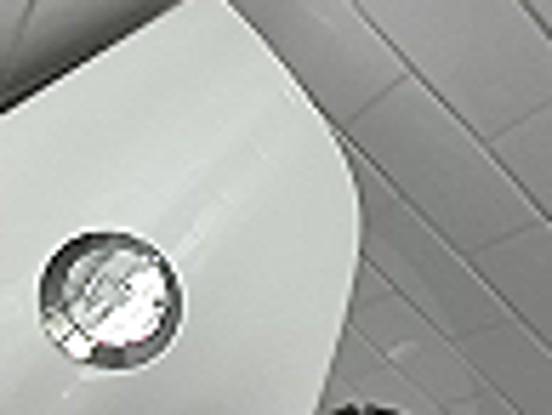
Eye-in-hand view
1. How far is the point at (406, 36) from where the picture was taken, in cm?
36.2 centimetres, roughly.
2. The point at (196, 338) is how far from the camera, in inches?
The point at (196, 338) sits about 8.8 inches away.
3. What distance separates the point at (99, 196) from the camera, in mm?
Its depth is about 230 millimetres.
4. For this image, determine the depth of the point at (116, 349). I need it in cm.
Roughly 20.0 centimetres from the viewpoint.
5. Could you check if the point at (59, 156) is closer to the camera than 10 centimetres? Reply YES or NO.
NO
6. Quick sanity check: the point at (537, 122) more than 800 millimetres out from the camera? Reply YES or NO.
NO
